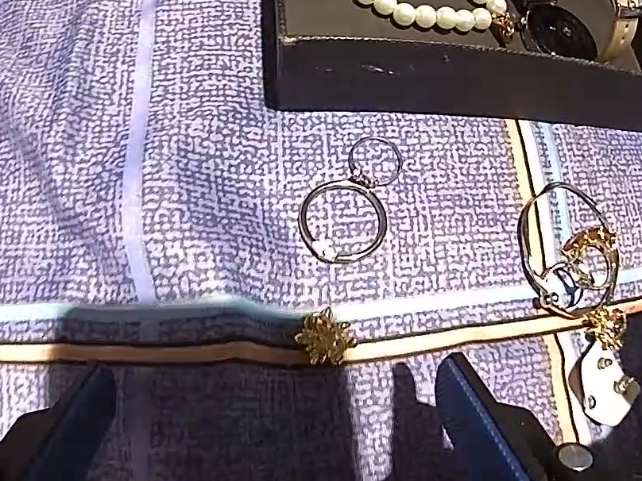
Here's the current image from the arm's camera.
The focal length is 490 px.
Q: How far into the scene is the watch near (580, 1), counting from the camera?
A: 20.4cm
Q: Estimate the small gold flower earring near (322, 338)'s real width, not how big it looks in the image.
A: 1.9cm
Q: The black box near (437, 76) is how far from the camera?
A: 15.5cm
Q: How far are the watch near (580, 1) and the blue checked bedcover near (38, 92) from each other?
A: 26.9cm
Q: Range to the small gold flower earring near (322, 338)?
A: 15.1cm
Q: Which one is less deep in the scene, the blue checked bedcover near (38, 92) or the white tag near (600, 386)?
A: The white tag
